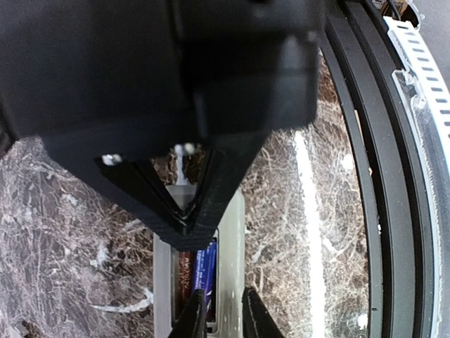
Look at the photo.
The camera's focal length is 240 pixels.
How far into the scene is the blue-purple battery, counting from the camera, in m? Answer in JSON. Answer: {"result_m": 0.115}
Lateral offset, tool tip to the blue-purple battery, in m? Answer in JSON. Positive means right. Answer: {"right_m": -0.009}
